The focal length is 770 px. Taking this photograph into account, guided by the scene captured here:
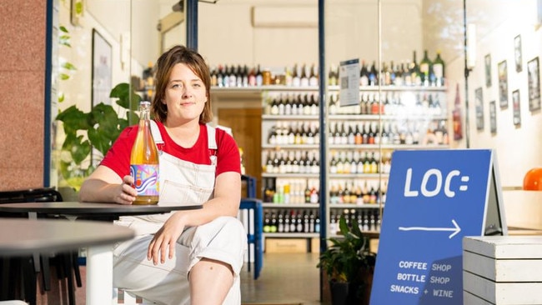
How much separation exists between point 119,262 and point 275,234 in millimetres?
7689

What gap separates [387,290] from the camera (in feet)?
12.0

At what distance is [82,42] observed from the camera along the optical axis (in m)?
5.41

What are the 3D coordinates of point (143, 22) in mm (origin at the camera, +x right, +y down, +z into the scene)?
(-906, -930, 5504)

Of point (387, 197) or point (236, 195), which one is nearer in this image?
point (236, 195)

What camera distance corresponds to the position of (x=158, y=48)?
6020 mm

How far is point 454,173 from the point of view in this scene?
3672mm

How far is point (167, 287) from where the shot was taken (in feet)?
7.61

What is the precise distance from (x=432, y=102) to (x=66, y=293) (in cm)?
275

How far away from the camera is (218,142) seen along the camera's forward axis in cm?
261

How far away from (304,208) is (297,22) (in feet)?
9.02

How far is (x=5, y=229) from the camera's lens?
1.11 metres

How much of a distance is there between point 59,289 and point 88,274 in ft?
8.35

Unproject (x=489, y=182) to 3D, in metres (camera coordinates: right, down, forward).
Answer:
(1.00, 0.14, 3.53)

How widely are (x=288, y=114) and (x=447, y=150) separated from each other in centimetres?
651

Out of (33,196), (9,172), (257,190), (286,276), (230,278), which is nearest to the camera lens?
(230,278)

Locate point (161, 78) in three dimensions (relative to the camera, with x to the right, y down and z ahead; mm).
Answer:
(-365, -245, 2570)

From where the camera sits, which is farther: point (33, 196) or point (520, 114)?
point (520, 114)

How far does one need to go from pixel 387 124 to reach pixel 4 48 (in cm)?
263

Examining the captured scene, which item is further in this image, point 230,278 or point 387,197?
point 387,197

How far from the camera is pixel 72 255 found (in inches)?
161

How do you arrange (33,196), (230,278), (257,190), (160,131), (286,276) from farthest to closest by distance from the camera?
(257,190), (286,276), (33,196), (160,131), (230,278)

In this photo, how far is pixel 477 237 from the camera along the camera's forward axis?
2.94 metres
